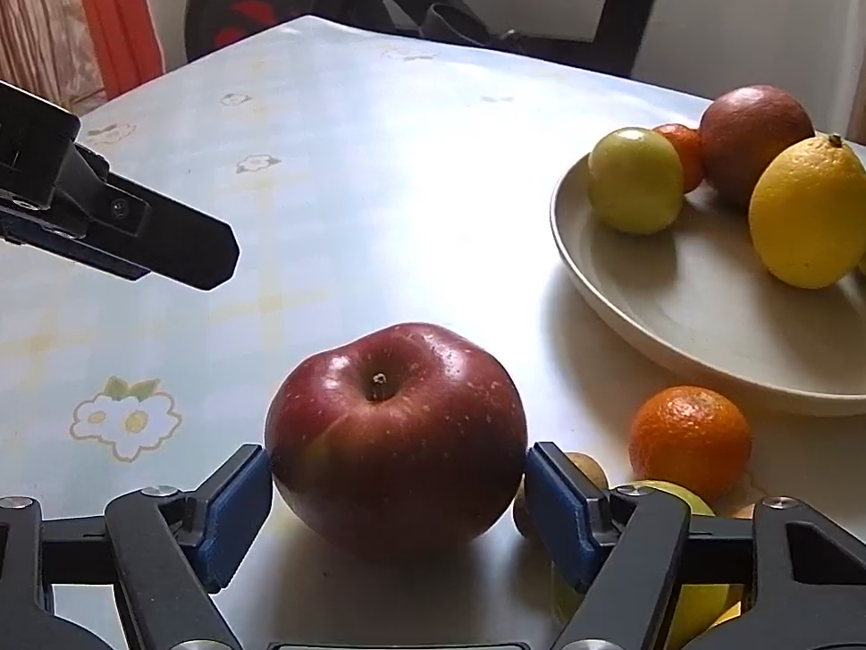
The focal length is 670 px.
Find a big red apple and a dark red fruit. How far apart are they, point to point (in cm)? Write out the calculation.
Big red apple: at (394, 441), depth ≈ 12.7 cm
Dark red fruit: at (756, 141), depth ≈ 26.2 cm
Gap in the image plane ≈ 19.0 cm
Depth gap = 26.2 - 12.7 = 13.5 cm
Distance = √(gap in the image plane² + depth gap²) = √(19.0² + 13.5²) = 23.3 cm
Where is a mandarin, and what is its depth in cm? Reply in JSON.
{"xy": [689, 441], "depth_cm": 17.3}
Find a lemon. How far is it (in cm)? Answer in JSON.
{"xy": [810, 213], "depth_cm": 21.9}
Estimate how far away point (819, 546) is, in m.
0.07
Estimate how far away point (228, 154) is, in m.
0.39
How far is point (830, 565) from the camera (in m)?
0.07
